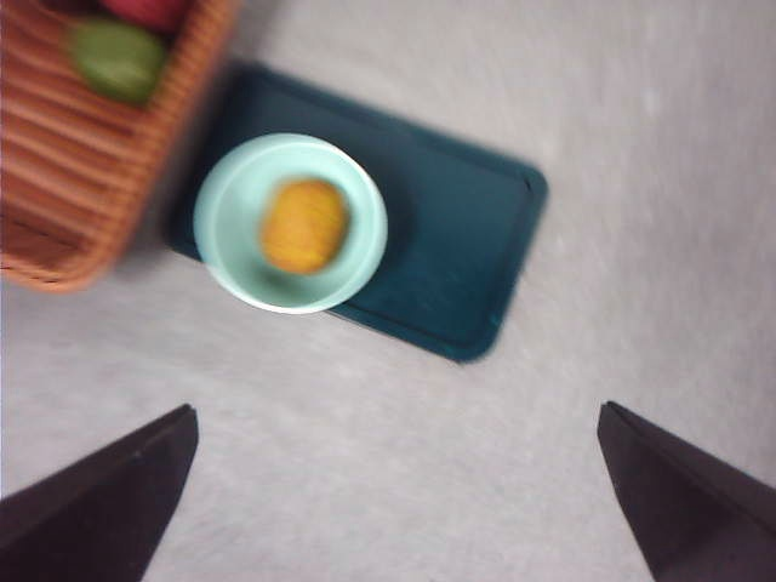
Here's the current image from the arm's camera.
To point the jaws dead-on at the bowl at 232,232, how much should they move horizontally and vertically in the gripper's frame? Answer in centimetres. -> To center the bowl at 232,232 on the tool axis, the gripper moves 11.6 centimeters to the left and 2.9 centimeters down.
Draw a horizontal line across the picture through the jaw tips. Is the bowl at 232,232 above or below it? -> In the picture, the bowl at 232,232 is above the jaw tips.
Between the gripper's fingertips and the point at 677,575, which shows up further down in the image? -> The point at 677,575 is further down in the image.
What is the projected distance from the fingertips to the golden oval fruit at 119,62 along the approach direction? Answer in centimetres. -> That'd be 31.1 centimeters.
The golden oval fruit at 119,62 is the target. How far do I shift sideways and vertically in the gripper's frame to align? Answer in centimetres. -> Aligning the claw with the golden oval fruit at 119,62 in the gripper's frame takes 19.4 centimeters to the left and 8.1 centimeters up.
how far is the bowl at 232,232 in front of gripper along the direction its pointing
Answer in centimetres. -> 26.7 centimeters along the approach axis.
